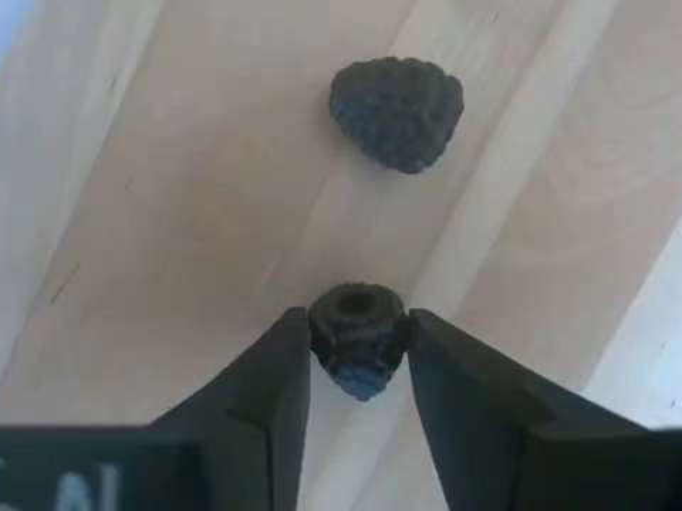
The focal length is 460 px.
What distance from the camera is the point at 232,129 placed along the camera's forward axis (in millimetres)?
100

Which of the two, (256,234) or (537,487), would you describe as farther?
(256,234)

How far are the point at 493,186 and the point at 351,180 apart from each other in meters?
0.036

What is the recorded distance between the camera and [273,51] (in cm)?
9.9

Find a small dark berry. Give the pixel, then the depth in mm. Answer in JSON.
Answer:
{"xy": [355, 338], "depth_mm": 98}

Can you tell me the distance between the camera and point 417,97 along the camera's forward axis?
0.311 feet

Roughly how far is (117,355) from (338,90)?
7.8 cm

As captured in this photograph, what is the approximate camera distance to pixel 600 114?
0.120 meters

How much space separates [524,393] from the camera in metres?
0.066

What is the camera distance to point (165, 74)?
0.311 feet

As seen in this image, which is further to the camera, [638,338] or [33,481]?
[638,338]

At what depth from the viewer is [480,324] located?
12.2cm

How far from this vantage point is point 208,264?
10.3 cm

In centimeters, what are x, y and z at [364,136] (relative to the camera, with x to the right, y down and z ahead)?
(0.5, -2.6, 10.0)

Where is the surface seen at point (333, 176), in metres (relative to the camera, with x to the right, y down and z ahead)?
(-0.002, -0.018, 0.107)

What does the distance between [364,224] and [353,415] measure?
0.160 feet

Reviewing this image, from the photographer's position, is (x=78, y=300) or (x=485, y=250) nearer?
(x=78, y=300)
